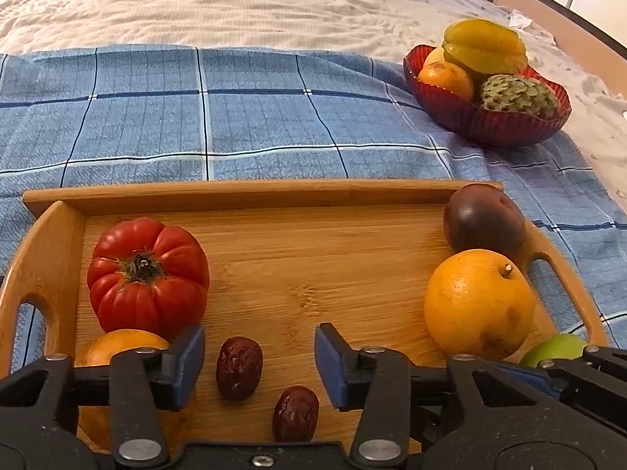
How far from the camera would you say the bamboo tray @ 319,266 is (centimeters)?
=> Close to 24.8 centimeters.
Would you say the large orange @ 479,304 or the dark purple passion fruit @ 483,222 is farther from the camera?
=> The dark purple passion fruit, it's more distant.
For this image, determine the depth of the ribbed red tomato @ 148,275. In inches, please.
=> Depth: 7.2 inches.
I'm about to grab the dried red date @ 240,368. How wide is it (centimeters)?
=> 2.1 centimeters, roughly.
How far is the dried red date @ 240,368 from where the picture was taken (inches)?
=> Depth: 7.0 inches.
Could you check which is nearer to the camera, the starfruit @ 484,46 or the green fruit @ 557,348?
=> Closer: the green fruit
